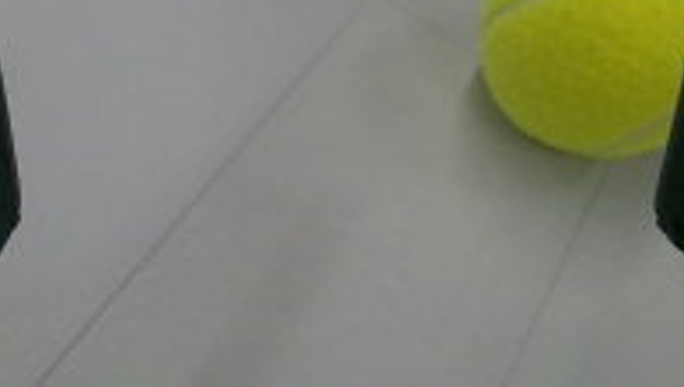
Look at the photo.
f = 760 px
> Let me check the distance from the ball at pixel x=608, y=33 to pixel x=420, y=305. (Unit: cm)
~8.3 cm
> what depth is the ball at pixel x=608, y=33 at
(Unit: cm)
~18.8 cm
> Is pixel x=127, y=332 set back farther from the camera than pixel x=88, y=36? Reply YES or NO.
NO
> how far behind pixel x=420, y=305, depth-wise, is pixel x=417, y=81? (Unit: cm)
~3.7 cm
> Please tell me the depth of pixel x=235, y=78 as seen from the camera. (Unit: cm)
~22.5 cm
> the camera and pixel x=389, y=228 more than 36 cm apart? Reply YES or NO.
NO
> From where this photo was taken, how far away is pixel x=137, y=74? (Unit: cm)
~21.7 cm
